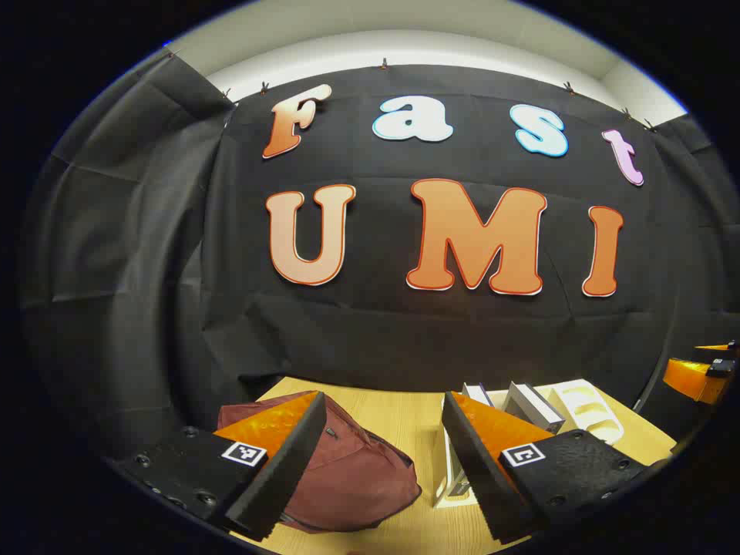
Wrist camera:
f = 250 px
Checking: how far is the wooden table seen at column 414, row 420 from my camera right now? Use a full sentence.

Seen from the camera, the wooden table seen at column 414, row 420 lies at a depth of 56.4 centimetres.

Need depth of the point at column 215, row 329 from the camera. Use a full sentence.

The photo places the point at column 215, row 329 at a depth of 69.4 centimetres.

the point at column 516, row 428 vs the point at column 213, row 307, which is further away
Use a full sentence.

Measured from the camera, the farther of the point at column 516, row 428 and the point at column 213, row 307 is the point at column 213, row 307.

